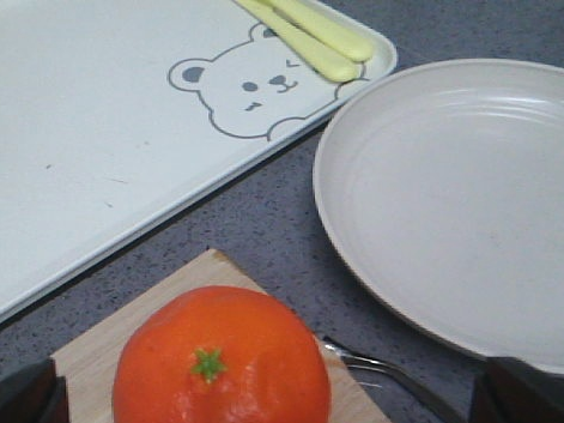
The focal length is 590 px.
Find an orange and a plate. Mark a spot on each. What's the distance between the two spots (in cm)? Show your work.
Orange: at (223, 390), depth: about 16.9 cm
Plate: at (484, 185), depth: about 31.2 cm
Offset across the image: about 14.8 cm
Depth offset = 31.2 - 16.9 = 14.3 cm
Total distance = sqrt(offset across the image^2 + depth offset^2) = sqrt(14.8^2 + 14.3^2) = 20.6 cm
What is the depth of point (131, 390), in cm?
18.0
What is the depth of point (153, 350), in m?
0.18
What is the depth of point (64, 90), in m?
0.35
